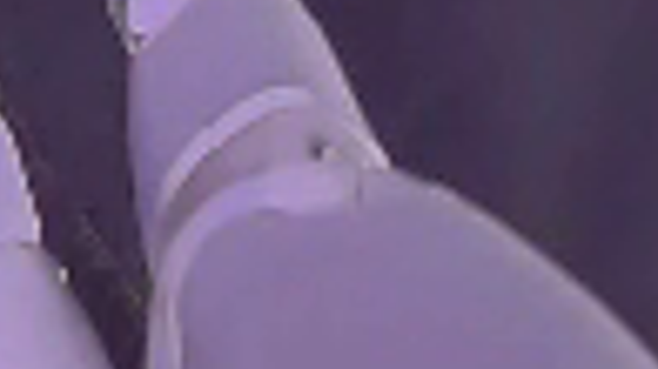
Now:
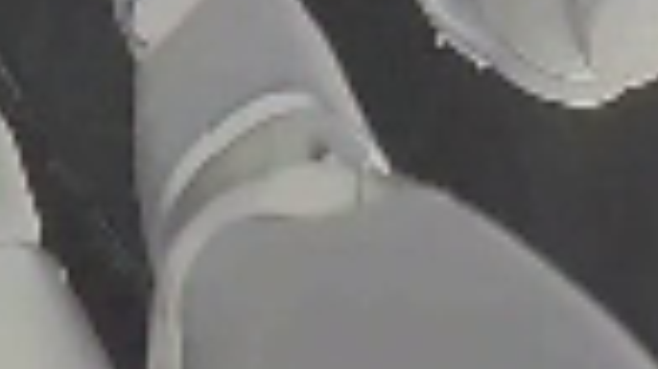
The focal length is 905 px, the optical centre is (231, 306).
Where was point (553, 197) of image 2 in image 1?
[534, 194]
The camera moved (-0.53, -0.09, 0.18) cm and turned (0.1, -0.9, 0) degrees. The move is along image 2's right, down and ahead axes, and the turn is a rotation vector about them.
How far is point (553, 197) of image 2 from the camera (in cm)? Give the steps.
Same point in image 1: (534, 194)
Lens distortion: too large to triangulate
Estimated depth ≈ 105.1 cm
